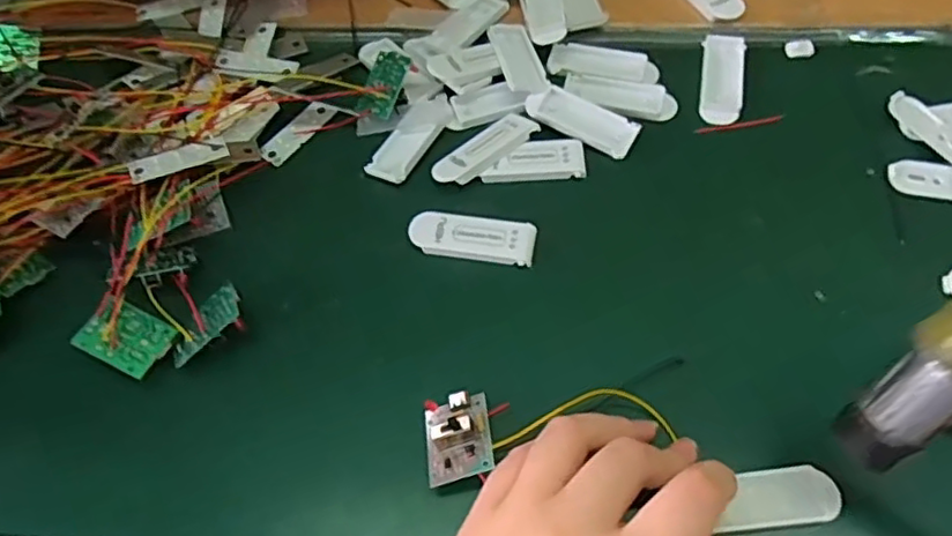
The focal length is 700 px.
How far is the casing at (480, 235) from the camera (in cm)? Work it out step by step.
Edge pixels: (407, 230), (534, 246)
Real span ≈ 5.9 cm
Span in the image = √((534 - 407)² + (246 - 230)²) = 128 px
Depth = focal length · real span / span in the image = 700 · 5.9 / 128 = 32.3 cm
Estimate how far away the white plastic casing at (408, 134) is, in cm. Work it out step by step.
Edge pixels: (444, 94), (378, 179)
Real span ≈ 5.4 cm
Span in the image = √((444 - 378)² + (179 - 94)²) = 108 px
Depth = focal length · real span / span in the image = 700 · 5.4 / 108 = 35.0 cm
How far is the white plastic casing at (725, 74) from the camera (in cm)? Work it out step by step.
Edge pixels: (725, 35), (719, 125)
Real span ≈ 4.6 cm
Span in the image = √((725 - 719)² + (125 - 35)²) = 90 px
Depth = focal length · real span / span in the image = 700 · 4.6 / 90 = 35.8 cm
